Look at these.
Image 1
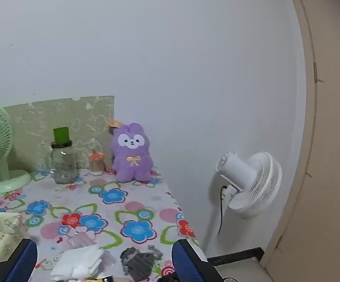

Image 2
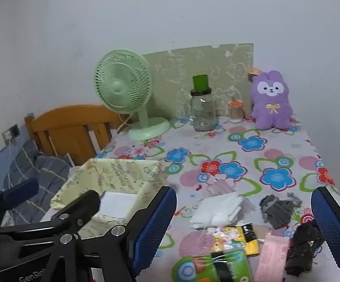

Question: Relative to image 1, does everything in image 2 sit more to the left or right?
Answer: Right

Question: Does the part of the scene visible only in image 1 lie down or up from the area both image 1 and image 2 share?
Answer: Up

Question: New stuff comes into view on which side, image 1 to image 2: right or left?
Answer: Left

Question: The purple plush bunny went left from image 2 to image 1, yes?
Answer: Yes

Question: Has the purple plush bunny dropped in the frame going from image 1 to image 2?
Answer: No

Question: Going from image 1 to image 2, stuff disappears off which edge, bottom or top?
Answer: Top

